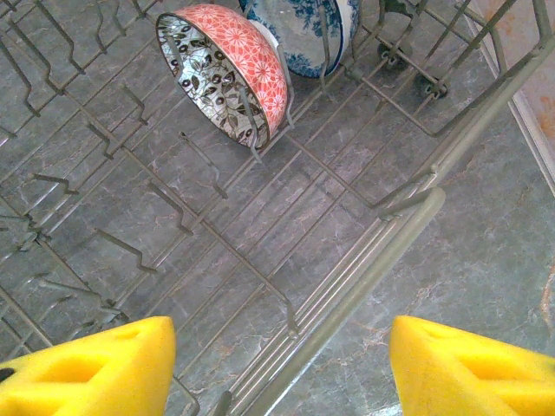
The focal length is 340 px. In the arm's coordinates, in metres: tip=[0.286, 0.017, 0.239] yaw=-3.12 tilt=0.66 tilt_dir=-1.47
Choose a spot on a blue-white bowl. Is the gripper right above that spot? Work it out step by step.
Blue-white bowl: pixel (291, 21)
Where the gripper would land: (296, 291)
Offset right in the image ≈ -0.001 m
Offset up in the image ≈ 0.248 m
Image right, in the arm's axes = (cos(yaw), sin(yaw)) = (cos(-3.12), sin(-3.12)) = (-1.000, -0.022)
Image up, in the arm's axes = (-sin(yaw), cos(yaw)) = (0.022, -1.000)
Move = offset right × image right + offset up × image up = -0.001 × (-1.000, -0.022) + 0.248 × (0.022, -1.000) = (0.006, -0.248) m
New position = tip + move = (0.286, 0.017) + (0.006, -0.248) = (0.292, -0.231) m
Distance to move = √(0.006² + (-0.248)²) = 0.248 m
Lined up (within 0.02 m)? 0.248 ≥ 0.02, so no
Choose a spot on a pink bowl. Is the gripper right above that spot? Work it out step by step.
Pink bowl: pixel (230, 34)
Where the gripper would land: (296, 291)
Offset right in the image ≈ -0.037 m
Offset up in the image ≈ 0.165 m
Image right, in the arm's axes = (cos(yaw), sin(yaw)) = (cos(-3.12), sin(-3.12)) = (-1.000, -0.022)
Image up, in the arm's axes = (-sin(yaw), cos(yaw)) = (0.022, -1.000)
Move = offset right × image right + offset up × image up = -0.037 × (-1.000, -0.022) + 0.165 × (0.022, -1.000) = (0.041, -0.164) m
New position = tip + move = (0.286, 0.017) + (0.041, -0.164) = (0.327, -0.147) m
Distance to move = √(0.041² + (-0.164)²) = 0.169 m
Lined up (within 0.02 m)? 0.169 ≥ 0.02, so no
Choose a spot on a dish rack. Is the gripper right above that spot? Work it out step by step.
Dish rack: pixel (137, 214)
Where the gripper would land: (296, 291)
Offset right in the image ≈ -0.155 m
Offset up in the image ≈ 0.074 m
Image right, in the arm's axes = (cos(yaw), sin(yaw)) = (cos(-3.12), sin(-3.12)) = (-1.000, -0.022)
Image up, in the arm's axes = (-sin(yaw), cos(yaw)) = (0.022, -1.000)
Move = offset right × image right + offset up × image up = -0.155 × (-1.000, -0.022) + 0.074 × (0.022, -1.000) = (0.157, -0.071) m
New position = tip + move = (0.286, 0.017) + (0.157, -0.071) = (0.443, -0.054) m
Distance to move = √(0.157² + (-0.071)²) = 0.172 m
Lined up (within 0.02 m)? 0.172 ≥ 0.02, so no
